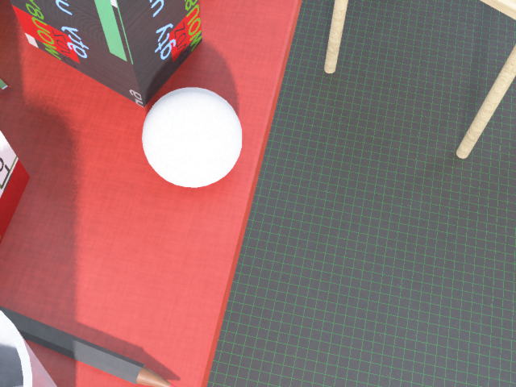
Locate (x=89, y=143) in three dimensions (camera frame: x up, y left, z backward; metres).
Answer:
(0.031, 0.104, -0.394)

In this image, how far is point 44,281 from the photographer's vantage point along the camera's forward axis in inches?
13.90

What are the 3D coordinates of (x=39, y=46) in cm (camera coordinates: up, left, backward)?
(9.8, 14.5, -42.3)

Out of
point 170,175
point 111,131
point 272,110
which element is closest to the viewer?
point 170,175

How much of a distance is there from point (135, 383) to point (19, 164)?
142mm

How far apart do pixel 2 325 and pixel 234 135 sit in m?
0.163

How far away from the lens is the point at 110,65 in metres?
0.385

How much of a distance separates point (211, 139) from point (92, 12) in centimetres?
9.6

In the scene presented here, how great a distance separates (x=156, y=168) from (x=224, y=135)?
4.4 cm

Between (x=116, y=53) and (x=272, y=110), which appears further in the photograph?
(x=272, y=110)

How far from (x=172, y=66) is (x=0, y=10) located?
0.135 m

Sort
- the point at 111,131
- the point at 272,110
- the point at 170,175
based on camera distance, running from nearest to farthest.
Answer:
the point at 170,175 → the point at 111,131 → the point at 272,110

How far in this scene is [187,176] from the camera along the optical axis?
13.62 inches

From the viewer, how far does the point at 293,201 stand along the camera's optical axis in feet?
4.624

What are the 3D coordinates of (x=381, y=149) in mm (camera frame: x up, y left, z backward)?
(102, -286, -1472)

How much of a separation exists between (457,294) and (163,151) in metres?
1.103

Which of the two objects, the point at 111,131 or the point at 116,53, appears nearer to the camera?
the point at 116,53

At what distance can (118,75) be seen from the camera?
0.389 metres

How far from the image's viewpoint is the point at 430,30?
5.367 feet

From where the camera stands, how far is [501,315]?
1.295 meters

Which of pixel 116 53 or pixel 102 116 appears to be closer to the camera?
pixel 116 53

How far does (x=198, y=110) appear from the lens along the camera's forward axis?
338 mm

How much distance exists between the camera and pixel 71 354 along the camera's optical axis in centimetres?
32.7
